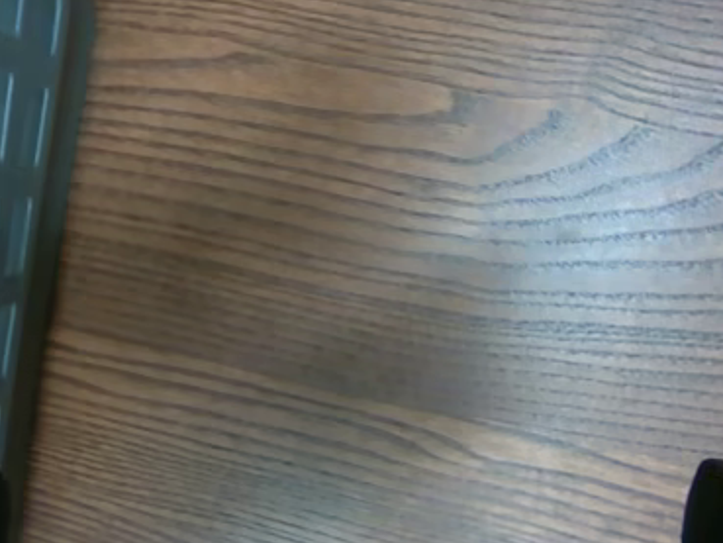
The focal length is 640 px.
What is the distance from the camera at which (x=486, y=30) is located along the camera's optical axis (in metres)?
0.236

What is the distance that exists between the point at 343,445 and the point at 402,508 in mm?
34

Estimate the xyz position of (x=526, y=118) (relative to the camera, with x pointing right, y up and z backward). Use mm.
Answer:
(61, 57, -237)

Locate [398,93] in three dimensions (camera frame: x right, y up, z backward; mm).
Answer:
(14, 67, -240)

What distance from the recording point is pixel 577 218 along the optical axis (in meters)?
0.239

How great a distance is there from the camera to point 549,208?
23.9cm

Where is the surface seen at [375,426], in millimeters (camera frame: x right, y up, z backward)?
(5, -61, -251)

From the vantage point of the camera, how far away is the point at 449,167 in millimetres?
241

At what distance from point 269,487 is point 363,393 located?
0.181ft

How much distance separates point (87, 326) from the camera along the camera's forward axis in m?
0.257

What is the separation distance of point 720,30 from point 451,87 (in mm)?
96

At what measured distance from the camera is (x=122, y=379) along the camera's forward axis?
258mm

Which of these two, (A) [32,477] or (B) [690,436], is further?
(A) [32,477]

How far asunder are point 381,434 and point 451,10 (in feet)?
0.536

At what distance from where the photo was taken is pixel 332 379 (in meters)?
0.251

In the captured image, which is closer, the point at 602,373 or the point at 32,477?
the point at 602,373

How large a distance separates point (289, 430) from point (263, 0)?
0.550ft

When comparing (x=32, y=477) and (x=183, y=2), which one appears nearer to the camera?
(x=183, y=2)

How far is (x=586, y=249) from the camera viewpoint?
0.785 ft

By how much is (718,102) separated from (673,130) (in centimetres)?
1.8

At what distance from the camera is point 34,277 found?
0.234 metres
